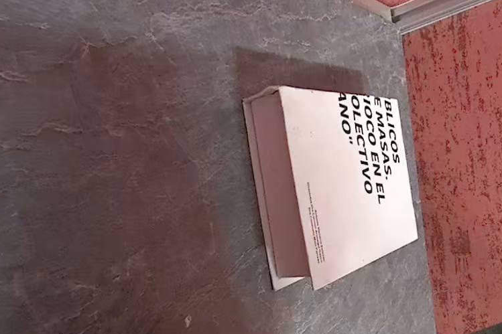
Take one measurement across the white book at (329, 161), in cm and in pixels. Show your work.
Actual span ~ 15.4 cm
Edge pixels: (319, 91), (345, 274)
Apparent span = sqrt((345 - 319)**2 + (274 - 91)**2) = 185 px
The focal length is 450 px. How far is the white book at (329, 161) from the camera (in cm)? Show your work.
Depth = focal length * actual span / apparent span = 450 * 15.4 / 185 = 37.5 cm
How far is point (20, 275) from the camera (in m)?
0.24
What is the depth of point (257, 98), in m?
0.37
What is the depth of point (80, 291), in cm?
26.1
